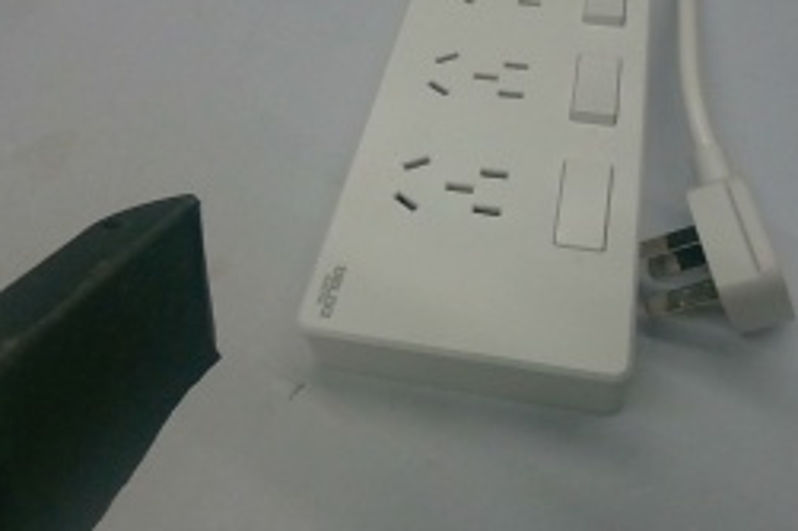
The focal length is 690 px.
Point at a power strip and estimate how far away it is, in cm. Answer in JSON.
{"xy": [472, 287], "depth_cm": 18.0}
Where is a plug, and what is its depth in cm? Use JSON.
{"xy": [716, 255], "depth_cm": 17.4}
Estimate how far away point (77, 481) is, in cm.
6.6
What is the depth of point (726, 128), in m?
0.239
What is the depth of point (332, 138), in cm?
24.5
